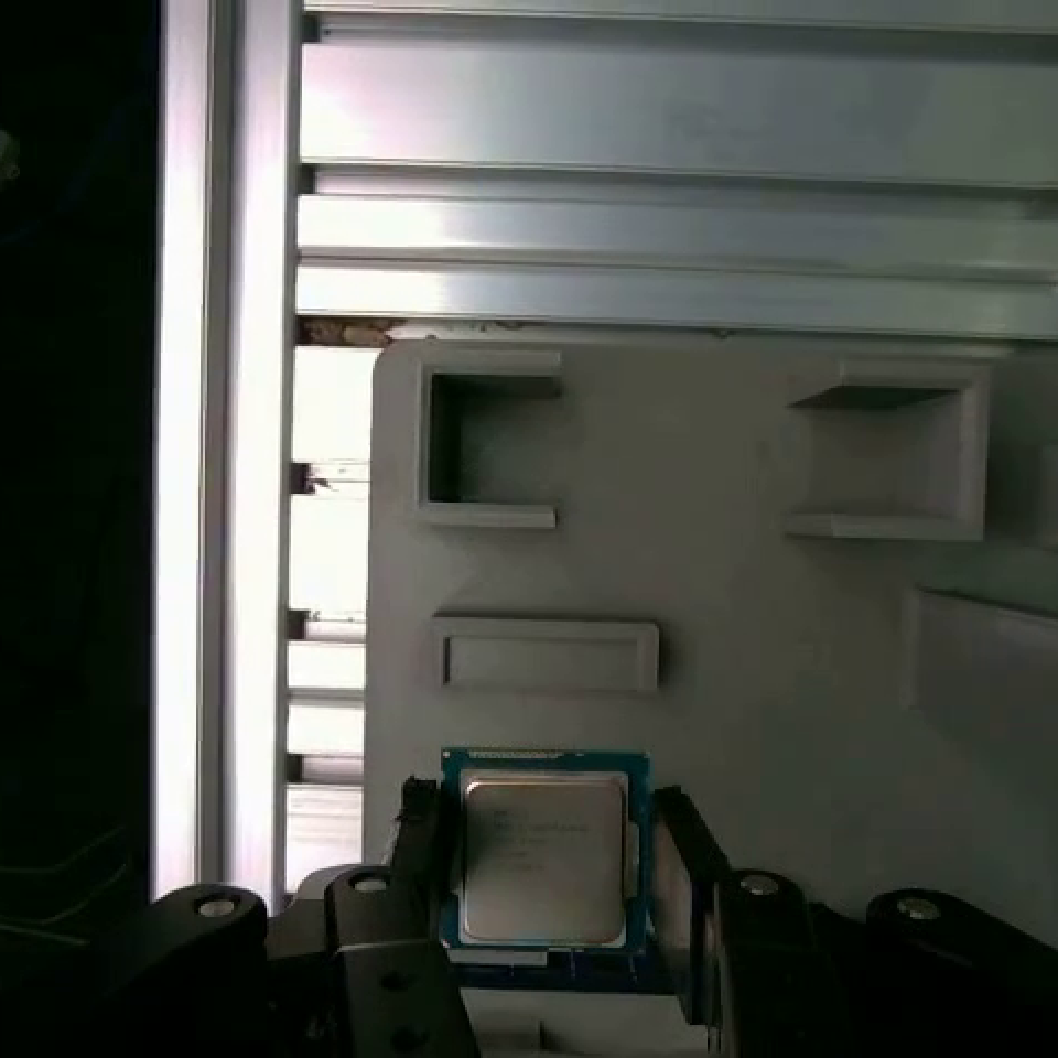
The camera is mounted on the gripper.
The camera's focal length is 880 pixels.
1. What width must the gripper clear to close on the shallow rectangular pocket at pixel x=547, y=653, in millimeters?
About 19 mm, judging by the image.
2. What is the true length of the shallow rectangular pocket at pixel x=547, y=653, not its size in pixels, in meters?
Around 0.056 m, longest side.
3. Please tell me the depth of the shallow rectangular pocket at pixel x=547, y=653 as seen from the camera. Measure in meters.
I'd estimate 0.221 m.
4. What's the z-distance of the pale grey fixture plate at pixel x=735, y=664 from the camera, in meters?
0.230 m or so.
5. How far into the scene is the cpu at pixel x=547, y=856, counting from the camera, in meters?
The camera is 0.156 m from the cpu at pixel x=547, y=856.
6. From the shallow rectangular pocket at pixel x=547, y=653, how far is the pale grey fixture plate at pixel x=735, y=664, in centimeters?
5.1 cm
